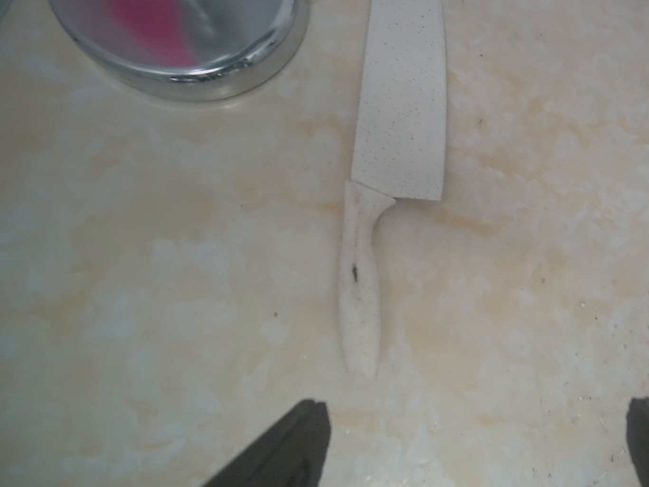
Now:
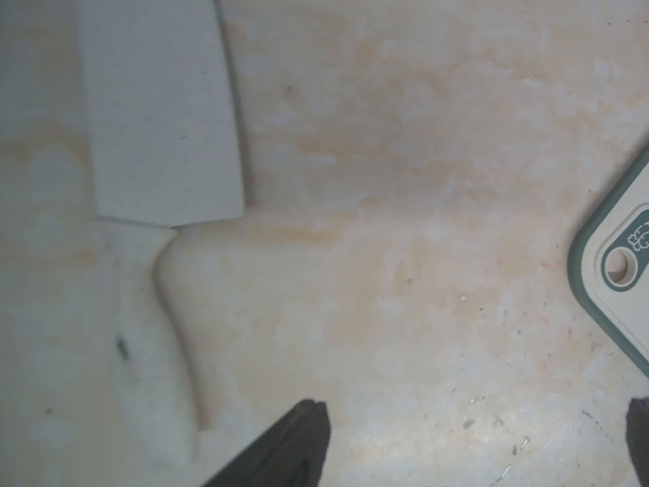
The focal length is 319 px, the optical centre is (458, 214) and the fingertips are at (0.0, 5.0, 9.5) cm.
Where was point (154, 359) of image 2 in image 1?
[370, 288]
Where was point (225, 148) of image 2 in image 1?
[435, 151]
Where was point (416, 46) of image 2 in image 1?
[569, 107]
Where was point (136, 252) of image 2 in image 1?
[371, 209]
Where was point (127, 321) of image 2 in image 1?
[360, 255]
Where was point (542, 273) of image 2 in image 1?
[648, 300]
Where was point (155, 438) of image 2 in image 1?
[359, 350]
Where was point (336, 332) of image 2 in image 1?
[483, 307]
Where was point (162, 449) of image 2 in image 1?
[361, 360]
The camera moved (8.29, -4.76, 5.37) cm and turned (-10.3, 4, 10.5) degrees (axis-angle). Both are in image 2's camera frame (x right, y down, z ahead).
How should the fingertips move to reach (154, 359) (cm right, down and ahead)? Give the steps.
Match in image 1: (370, 288)
Lens distortion: small
Without the rotation = (370, 288) rotated by (10.3, -4, -10.5) degrees = (358, 247)
Disparity in x = 358 - 154 = 204 px
Pixels from centre = 358 - 458 = -100 px
Depth = (focal length · move right - pixels from centre · move ahead) / disparity = (319 · 8.29 - (-100) · 5.37) / 204 = (2644.51 - (-537)) / 204 = 3181.51 / 204 = 15.6 cm
Right of the camera ≈ -15.0 cm
Down from the camera ≈ 6.7 cm
Offset = (right, down, depth) - fingertips = (-15.0, 6.7, 15.6) - (0.0, 5.0, 9.5) = (-15.0, 1.7, 6.1) cm
Would closing now pinch that exact spot? no
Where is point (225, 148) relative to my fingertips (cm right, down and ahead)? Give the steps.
Match in image 1: (435, 151)
Lens distortion: small
Without the rotation = (435, 151) rotated by (10.3, -4, -10.5) degrees = (393, 96)
Disparity in x = 393 - 225 = 168 px
Pixels from centre = 393 - 458 = -65 px
Depth = (focal length · move right - pixels from centre · move ahead) / disparity = (319 · 8.29 - (-65) · 5.37) / 168 = (2644.51 - (-349.05)) / 168 = 2993.56 / 168 = 17.8 cm
Right of the camera ≈ -13.0 cm
Down from the camera ≈ -3.5 cm
Offset = (right, down, depth) - fingertips = (-13.0, -3.5, 17.8) - (0.0, 5.0, 9.5) = (-13.0, -8.5, 8.3) cm
Would closing now pinch that exact spot? no
